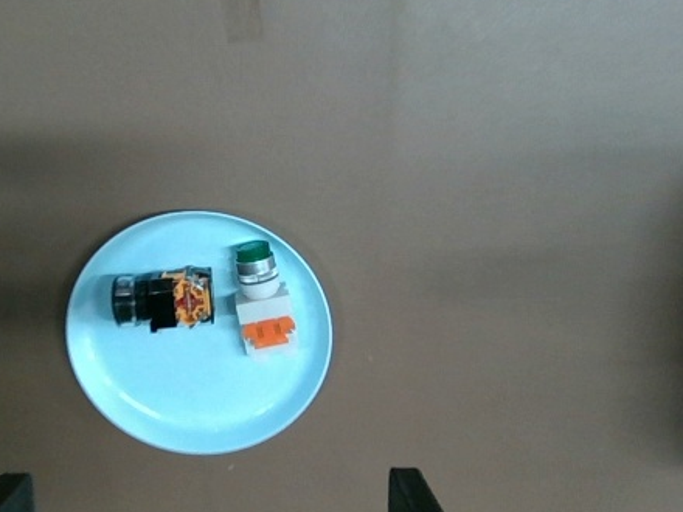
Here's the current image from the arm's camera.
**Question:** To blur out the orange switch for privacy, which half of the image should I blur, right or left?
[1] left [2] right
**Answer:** [1] left

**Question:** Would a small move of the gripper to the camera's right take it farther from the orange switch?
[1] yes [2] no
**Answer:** [1] yes

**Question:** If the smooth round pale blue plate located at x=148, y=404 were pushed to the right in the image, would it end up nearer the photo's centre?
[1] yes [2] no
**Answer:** [1] yes

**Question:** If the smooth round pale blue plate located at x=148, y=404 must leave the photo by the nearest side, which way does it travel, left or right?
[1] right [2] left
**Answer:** [2] left

